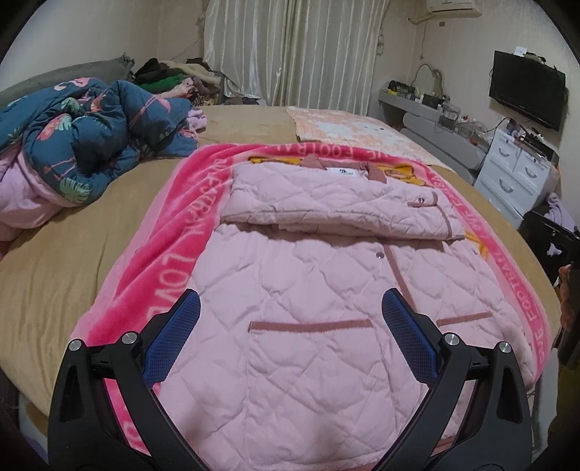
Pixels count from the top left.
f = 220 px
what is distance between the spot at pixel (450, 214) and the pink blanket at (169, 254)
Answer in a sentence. I get 587 millimetres.
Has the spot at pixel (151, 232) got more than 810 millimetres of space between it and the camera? no
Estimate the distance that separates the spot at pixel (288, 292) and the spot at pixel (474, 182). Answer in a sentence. The distance is about 1766 millimetres.
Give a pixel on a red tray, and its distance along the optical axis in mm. I can't find the red tray in this picture.
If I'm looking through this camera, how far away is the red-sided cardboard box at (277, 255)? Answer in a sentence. The camera can't see the red-sided cardboard box from here.
